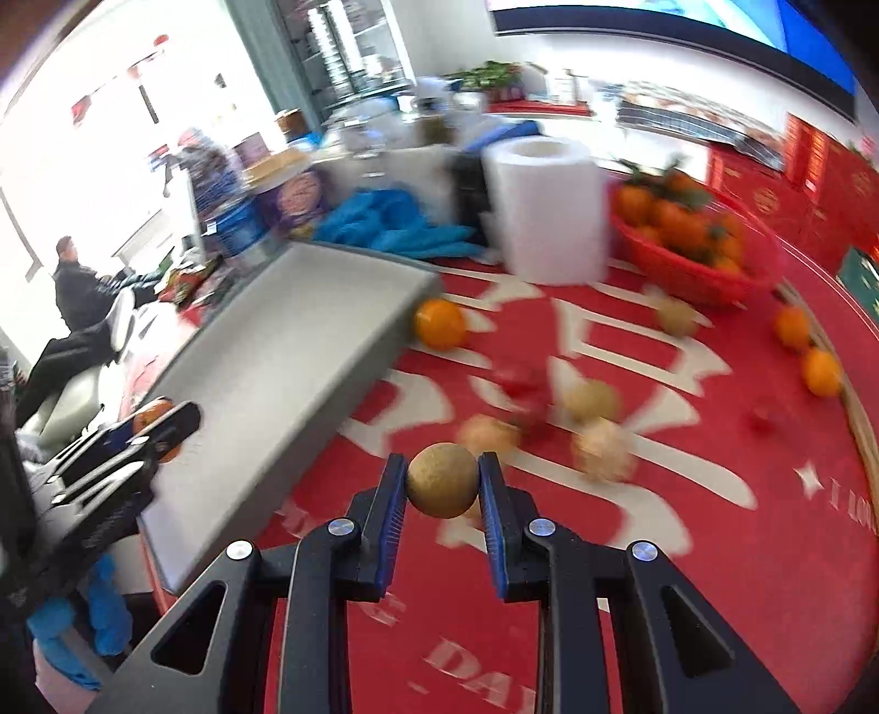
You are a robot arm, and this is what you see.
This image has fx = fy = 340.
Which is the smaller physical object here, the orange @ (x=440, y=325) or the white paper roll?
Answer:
the orange
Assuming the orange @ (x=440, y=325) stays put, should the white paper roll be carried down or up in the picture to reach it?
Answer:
down
